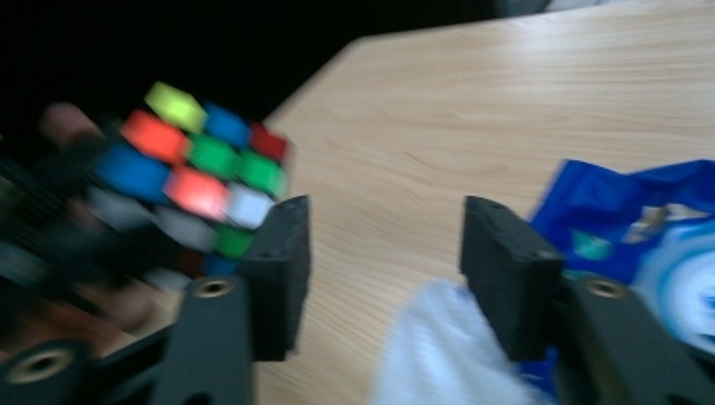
In this picture, how far from the camera is the point at (353, 183)?
A: 241 mm
B: 354 mm
-> B
Between the point at (319, 311) and the point at (435, 161), what's the distance?
A: 161 mm
B: 266 mm
-> A
So how far is the point at (582, 169) from the point at (569, 245)?
A: 154 mm
B: 67 mm
C: 44 mm
D: 102 mm
-> C
How far from the camera would you say the point at (339, 19) is?
A: 6327 mm
B: 1336 mm
C: 2907 mm
D: 614 mm
-> B
The point at (319, 311) or the point at (569, 245): which one is farther away from the camera?
A: the point at (569, 245)
B: the point at (319, 311)
-> B
Judging from the image, how far is the point at (356, 164) from the point at (353, 183)?
A: 28 mm
B: 17 mm
C: 48 mm
D: 10 mm
-> A
